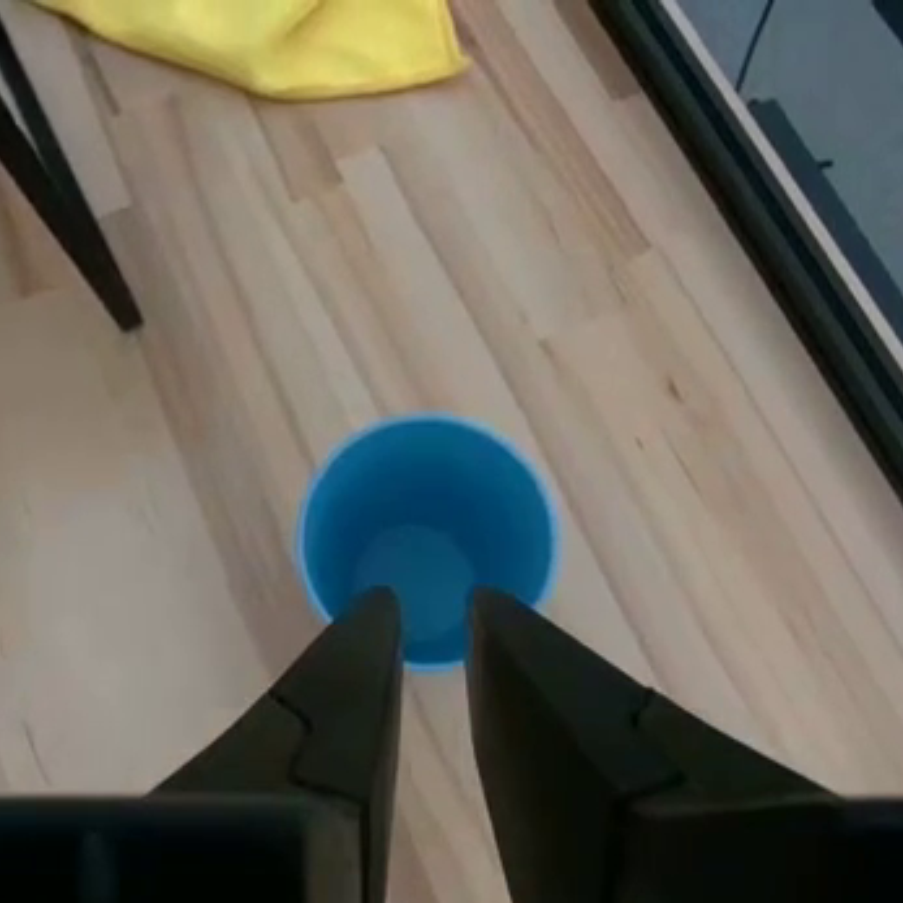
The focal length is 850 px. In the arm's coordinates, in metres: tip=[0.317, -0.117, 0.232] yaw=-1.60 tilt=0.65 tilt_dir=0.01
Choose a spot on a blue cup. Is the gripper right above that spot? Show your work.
Blue cup: pixel (425, 508)
Where the gripper would land: (405, 692)
Error right in the picture ≈ 0.008 m
Error up in the picture ≈ 0.070 m
Picture right, in the arm's axes = (cos(yaw), sin(yaw)) = (cos(-1.60), sin(-1.60)) = (-0.029, -1.000)
Picture up, in the arm's axes = (-sin(yaw), cos(yaw)) = (1.000, -0.029)
Move = error right · picture right + error up · picture up = 0.008 · (-0.029, -1.000) + 0.070 · (1.000, -0.029) = (0.070, -0.010) m
New position = tip + move = (0.317, -0.117) + (0.070, -0.010) = (0.387, -0.127) m
Length of the move = √(0.070² + (-0.010)²) = 0.071 m
Lined up (within 0.02 m)? 0.071 ≥ 0.02, so no
